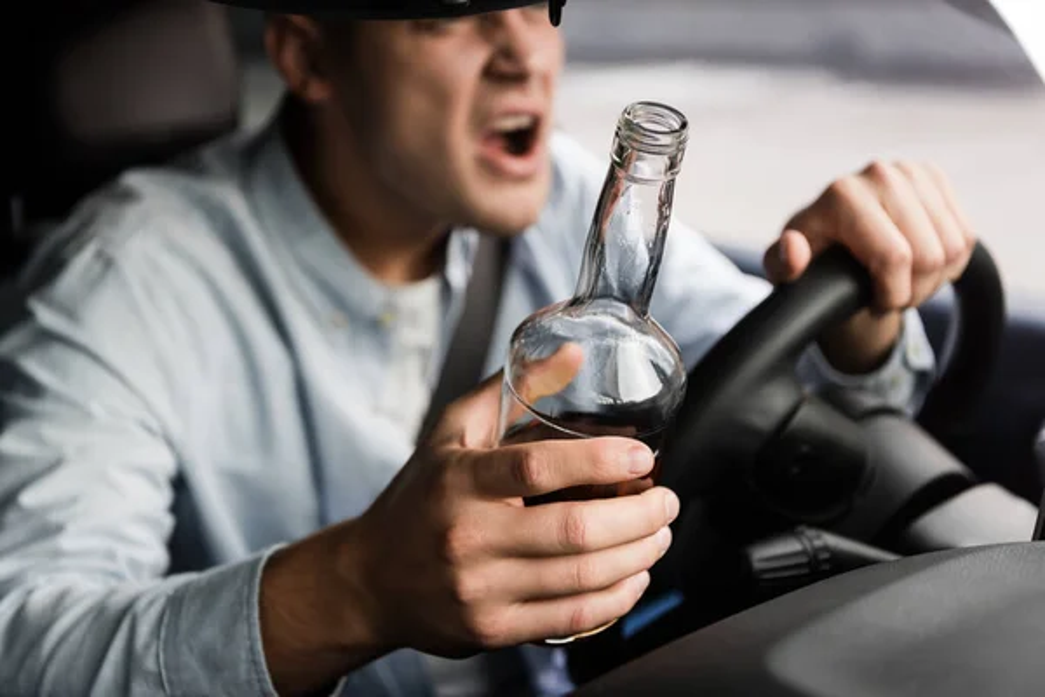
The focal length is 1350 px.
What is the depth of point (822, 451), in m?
0.94
